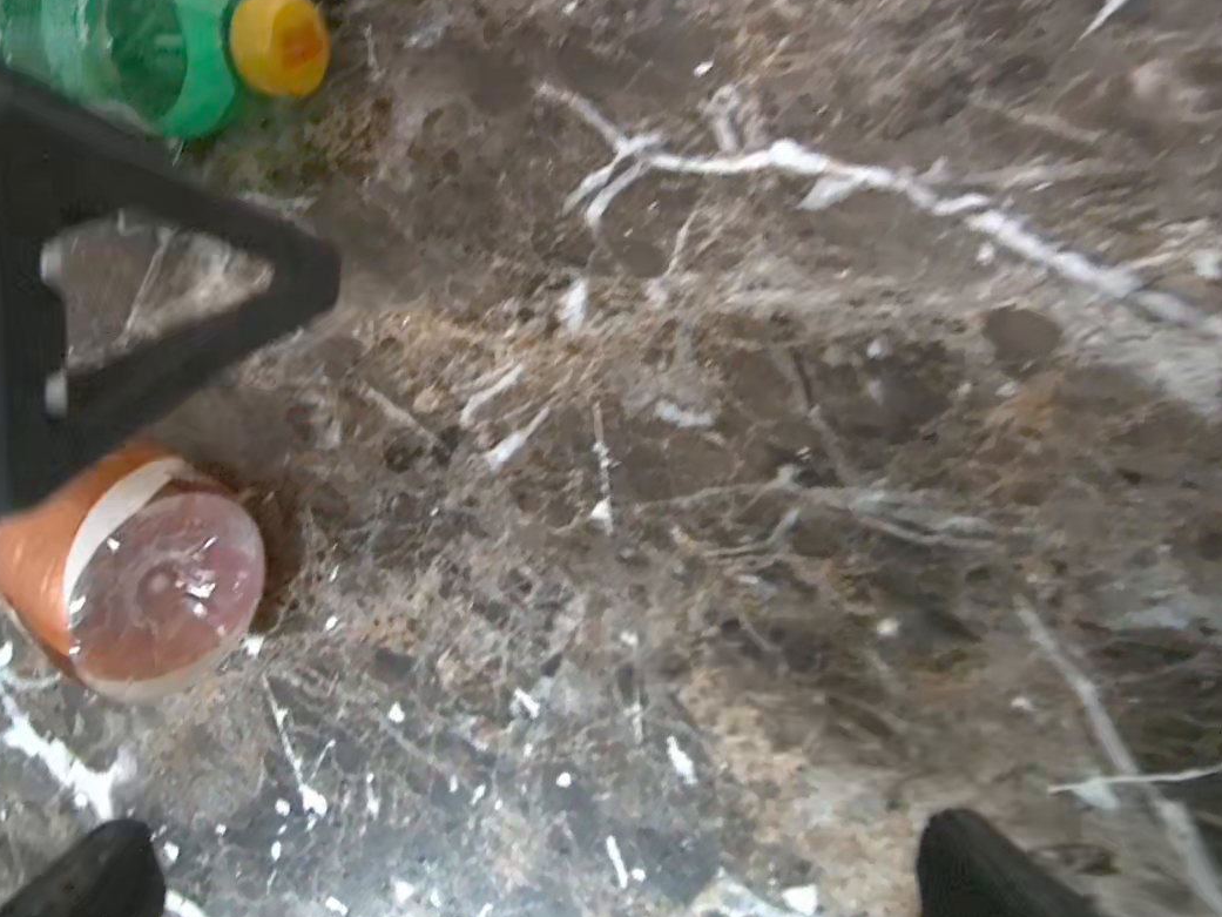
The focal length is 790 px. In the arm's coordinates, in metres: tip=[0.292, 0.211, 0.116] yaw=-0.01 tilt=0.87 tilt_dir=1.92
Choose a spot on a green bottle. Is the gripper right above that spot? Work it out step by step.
Green bottle: pixel (120, 20)
Spot straight below the gripper: (708, 786)
Gap right in the image ≈ -0.171 m
Gap up in the image ≈ 0.217 m
Image right, in the arm's axes = (cos(yaw), sin(yaw)) = (cos(-0.01), sin(-0.01)) = (1.000, -0.010)
Image up, in the arm's axes = (-sin(yaw), cos(yaw)) = (0.010, 1.000)
Move = gap right × image right + gap up × image up = -0.171 × (1.000, -0.010) + 0.217 × (0.010, 1.000) = (-0.169, 0.219) m
New position = tip + move = (0.292, 0.211) + (-0.169, 0.219) = (0.123, 0.430) m
Length of the move = √((-0.169)² + 0.219²) = 0.277 m
Lined up (within 0.02 m)? 0.277 ≥ 0.02, so no
